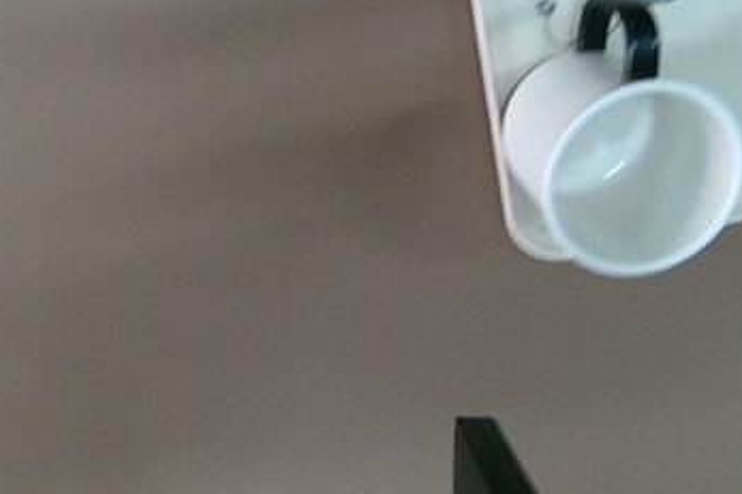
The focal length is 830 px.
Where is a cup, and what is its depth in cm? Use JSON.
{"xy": [629, 161], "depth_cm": 46.5}
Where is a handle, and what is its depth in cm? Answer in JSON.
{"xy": [638, 26], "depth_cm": 37.1}
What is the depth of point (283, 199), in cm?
46.5
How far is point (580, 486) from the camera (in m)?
0.534
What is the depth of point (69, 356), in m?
0.491
